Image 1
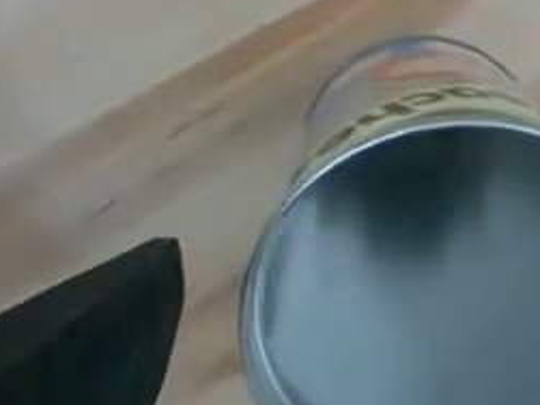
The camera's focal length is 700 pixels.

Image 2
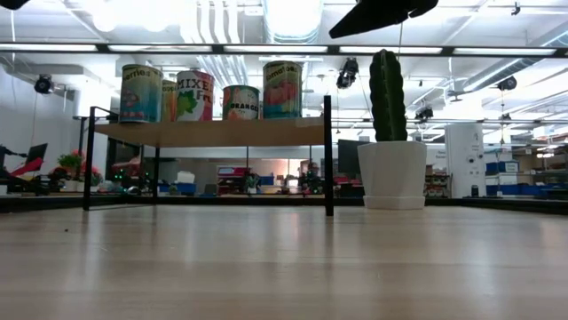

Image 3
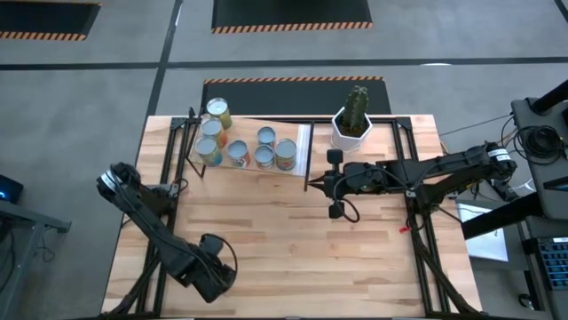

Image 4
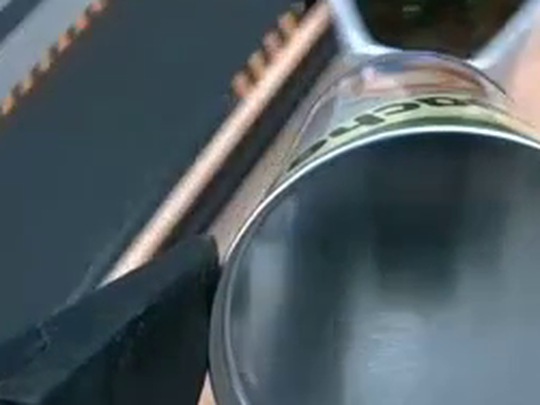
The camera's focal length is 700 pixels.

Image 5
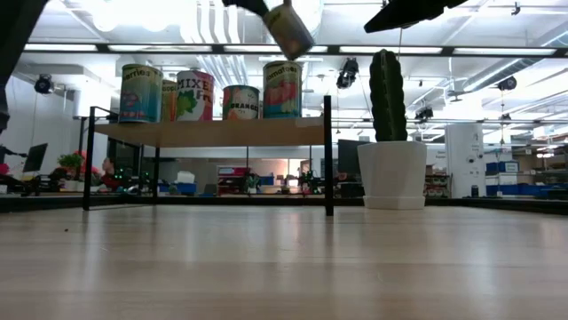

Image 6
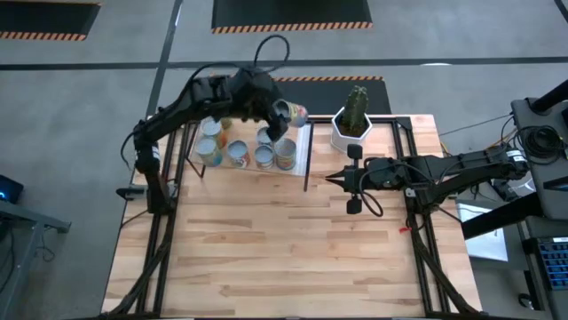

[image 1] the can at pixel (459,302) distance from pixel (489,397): 0.018 metres.
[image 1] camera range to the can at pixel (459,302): 0.109 metres.
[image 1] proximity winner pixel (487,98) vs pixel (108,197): Pixel (487,98).
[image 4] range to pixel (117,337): 0.076 metres.
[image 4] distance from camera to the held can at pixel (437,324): 0.116 metres.
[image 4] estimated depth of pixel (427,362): 0.116 metres.
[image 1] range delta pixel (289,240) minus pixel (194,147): -0.098 metres.
